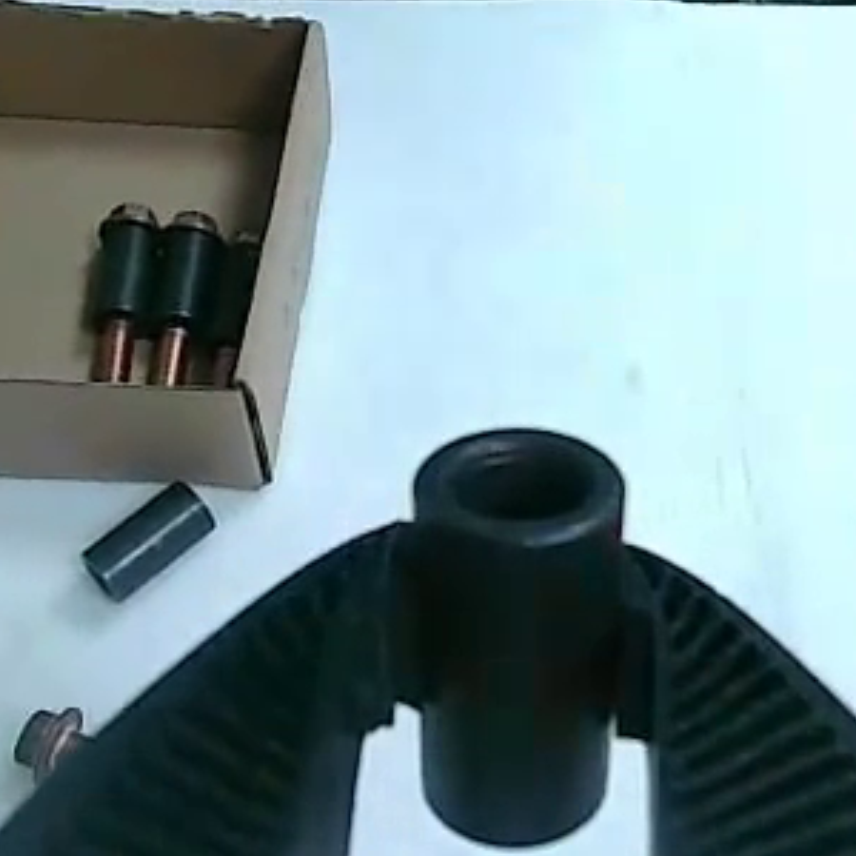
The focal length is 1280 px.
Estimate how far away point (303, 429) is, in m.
0.394
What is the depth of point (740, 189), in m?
0.459
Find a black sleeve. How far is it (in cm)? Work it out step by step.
Pixel: (520, 689)
Endpoints: (398, 637), (626, 637)
Span in the image = 626 - 398 = 228 px
Physical span ≈ 2.3 cm
Depth = focal length * physical span / span in the image = 1280 * 2.3 / 228 = 12.9 cm
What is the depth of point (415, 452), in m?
0.391
